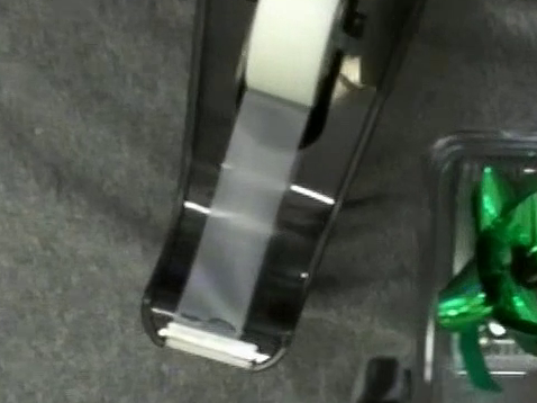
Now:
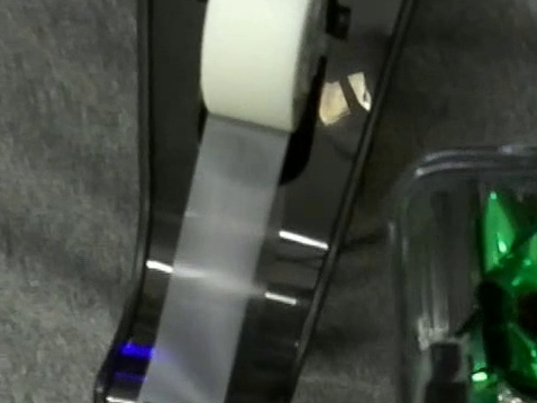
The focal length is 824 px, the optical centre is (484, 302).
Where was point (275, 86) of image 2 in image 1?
[304, 71]
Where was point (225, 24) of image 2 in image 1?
[269, 20]
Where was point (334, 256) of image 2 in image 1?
[337, 211]
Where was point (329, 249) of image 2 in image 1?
[334, 204]
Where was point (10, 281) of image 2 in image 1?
[58, 213]
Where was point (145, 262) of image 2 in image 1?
[183, 203]
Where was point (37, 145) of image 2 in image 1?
[89, 101]
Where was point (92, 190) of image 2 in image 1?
[132, 142]
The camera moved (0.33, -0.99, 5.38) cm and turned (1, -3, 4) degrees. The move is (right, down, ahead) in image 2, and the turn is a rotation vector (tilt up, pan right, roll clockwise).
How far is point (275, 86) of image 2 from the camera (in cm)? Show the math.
Same point in image 1: (304, 71)
Lens distortion: small
With the camera's turn undone = (304, 71) rotated by (-1, 3, -4) degrees = (335, 100)
Disparity in x = 335 - 275 = 60 px
Pixels from centre = 335 - 484 = -149 px
Depth = (focal length · move right - pixels from centre · move ahead) / disparity = (824 · 0.33 - (-149) · 5.38) / 60 = (271.92 - (-801.62)) / 60 = 1073.54 / 60 = 17.9 cm
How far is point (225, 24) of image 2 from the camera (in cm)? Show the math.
Same point in image 1: (269, 20)
Lens distortion: small
With the camera's turn undone = (269, 20) rotated by (-1, 3, -4) degrees = (297, 53)
Disparity in x = 297 - 225 = 72 px
Pixels from centre = 297 - 484 = -187 px
Depth = (focal length · move right - pixels from centre · move ahead) / disparity = (824 · 0.33 - (-187) · 5.38) / 72 = (271.92 - (-1006.06)) / 72 = 1277.98 / 72 = 17.7 cm
